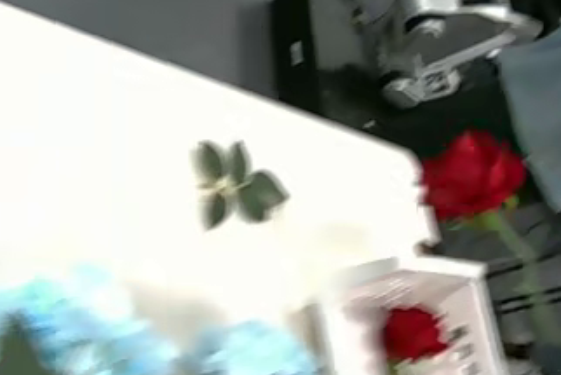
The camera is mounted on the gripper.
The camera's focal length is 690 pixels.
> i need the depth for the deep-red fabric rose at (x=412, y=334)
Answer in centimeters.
82.3 centimeters
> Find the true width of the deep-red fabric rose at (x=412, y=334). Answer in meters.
0.079 meters
